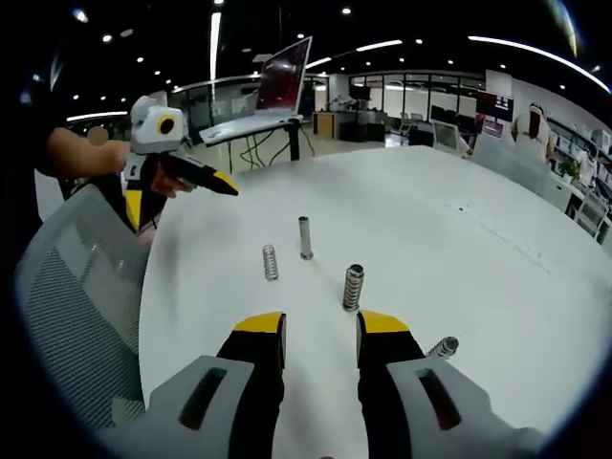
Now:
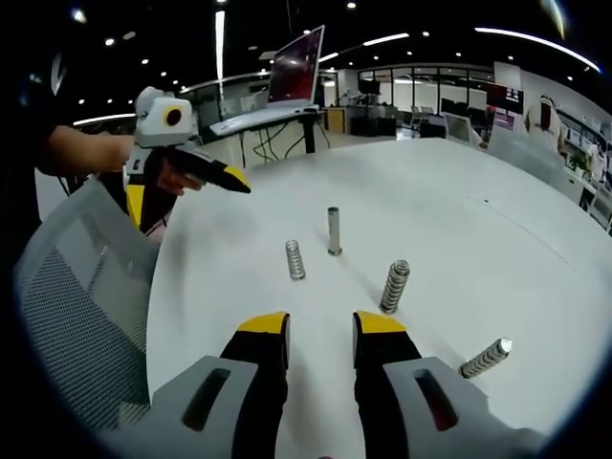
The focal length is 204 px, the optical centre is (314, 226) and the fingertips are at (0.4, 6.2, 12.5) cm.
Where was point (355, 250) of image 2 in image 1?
[326, 253]
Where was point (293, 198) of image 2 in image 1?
[274, 204]
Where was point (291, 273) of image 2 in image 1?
[266, 274]
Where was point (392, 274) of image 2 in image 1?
[349, 277]
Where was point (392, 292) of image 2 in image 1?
[351, 292]
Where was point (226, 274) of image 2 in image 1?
[212, 275]
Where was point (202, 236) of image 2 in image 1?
[192, 238]
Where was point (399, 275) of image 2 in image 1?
[355, 278]
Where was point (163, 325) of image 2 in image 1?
[156, 325]
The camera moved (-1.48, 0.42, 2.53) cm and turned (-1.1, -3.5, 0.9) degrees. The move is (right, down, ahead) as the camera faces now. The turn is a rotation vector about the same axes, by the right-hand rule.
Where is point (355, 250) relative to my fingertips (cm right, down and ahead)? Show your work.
Same point in image 1: (326, 253)
Lens distortion: small
Corrected for the turn = (326, 253) rotated by (1.1, 3.5, -0.9) degrees = (339, 249)
Parallax in x = 339 - 355 = -16 px
Pixels from centre = 339 - 314 = 25 px
Depth = (focal length × move right - pixels from centre × move ahead) / parallax = (204 × (-1.48) - 25 × 2.53) / (-16) = (-301.92 - 63.25) / (-16) = -365.17 / (-16) = 22.8 cm
Right of the camera = (x - centre x) × depth / focal length = (355 - 314) × 22.8 / 204 = 4.6 cm
Down from the camera = (y - centre y) × depth / focal length = (250 - 226) × 22.8 / 204 = 2.7 cm
Offset = (right, down, depth) - fingertips = (4.6, 2.7, 22.8) - (0.4, 6.2, 12.5) = (4.2, -3.5, 10.3) cm
Between the fingers? no
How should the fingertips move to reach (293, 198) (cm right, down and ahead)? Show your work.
Same point in image 1: (274, 204)
Lens distortion: small
Corrected for the turn = (274, 204) rotated by (1.1, 3.5, -0.9) degrees = (286, 201)
Parallax in x = 286 - 293 = -7 px, too small to triangulate
Estimated depth ≈ 36.4 cm
Right of the camera = (x - centre x) × depth / focal length = (293 - 314) × 36.4 / 204 = -3.7 cm
Down from the camera = (y - centre y) × depth / focal length = (198 - 226) × 36.4 / 204 = -5.0 cm
Offset = (right, down, depth) - fingertips = (-3.7, -5.0, 36.4) - (0.4, 6.2, 12.5) = (-4.1, -11.2, 23.9) cm
Between the fingers? no
